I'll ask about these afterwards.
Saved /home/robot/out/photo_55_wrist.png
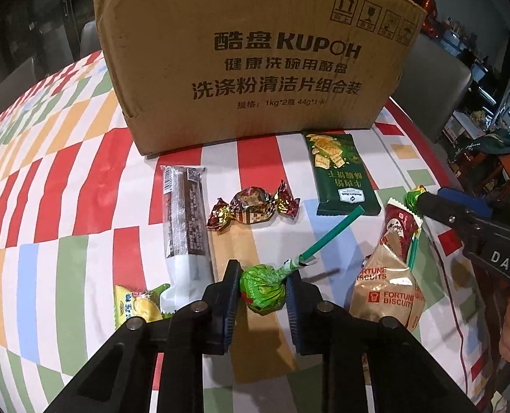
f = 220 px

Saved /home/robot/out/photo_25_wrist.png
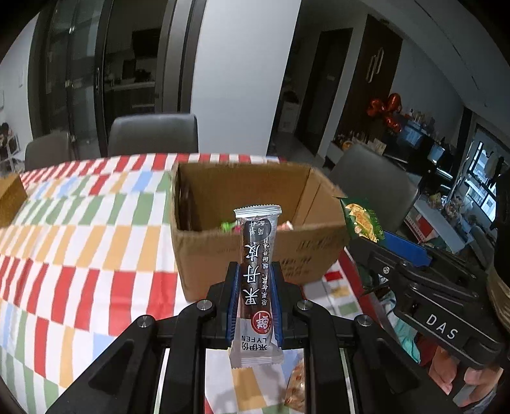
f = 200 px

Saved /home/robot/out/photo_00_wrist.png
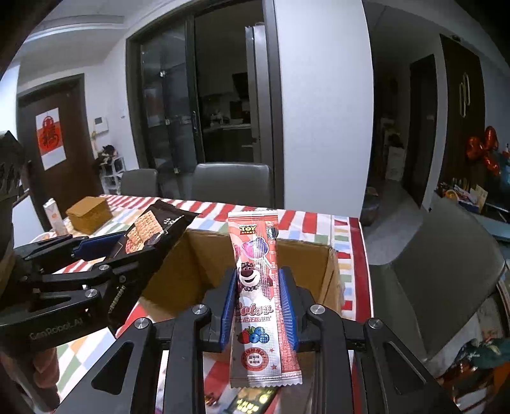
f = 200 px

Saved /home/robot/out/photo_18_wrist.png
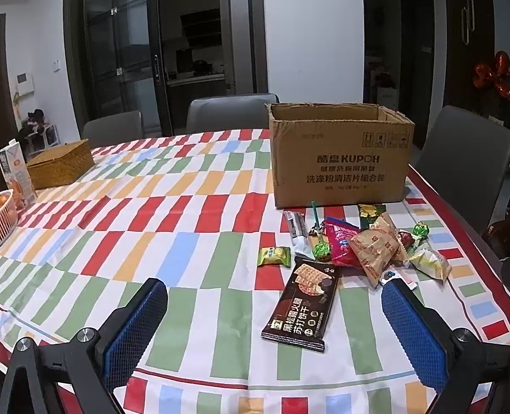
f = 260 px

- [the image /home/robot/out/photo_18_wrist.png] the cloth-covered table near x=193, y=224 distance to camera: 17 inches
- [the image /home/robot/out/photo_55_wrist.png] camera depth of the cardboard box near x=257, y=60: 4 inches
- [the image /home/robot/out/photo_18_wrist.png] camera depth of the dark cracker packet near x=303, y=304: 10 inches
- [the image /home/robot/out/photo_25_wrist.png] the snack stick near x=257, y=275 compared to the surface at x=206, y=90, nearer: the snack stick near x=257, y=275
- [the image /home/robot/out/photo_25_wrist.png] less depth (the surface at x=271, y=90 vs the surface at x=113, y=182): the surface at x=113, y=182
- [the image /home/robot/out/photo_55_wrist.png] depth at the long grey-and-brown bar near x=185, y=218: 5 inches
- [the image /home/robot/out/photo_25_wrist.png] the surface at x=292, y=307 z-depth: 3 inches
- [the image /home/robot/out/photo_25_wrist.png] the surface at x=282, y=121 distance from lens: 131 inches
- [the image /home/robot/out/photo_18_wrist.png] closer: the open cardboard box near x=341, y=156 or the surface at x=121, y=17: the open cardboard box near x=341, y=156
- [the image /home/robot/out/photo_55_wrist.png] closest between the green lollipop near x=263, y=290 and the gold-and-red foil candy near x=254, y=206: the green lollipop
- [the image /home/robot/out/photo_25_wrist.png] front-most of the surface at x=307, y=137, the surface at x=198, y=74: the surface at x=198, y=74
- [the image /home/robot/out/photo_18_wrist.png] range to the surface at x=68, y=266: 14 inches
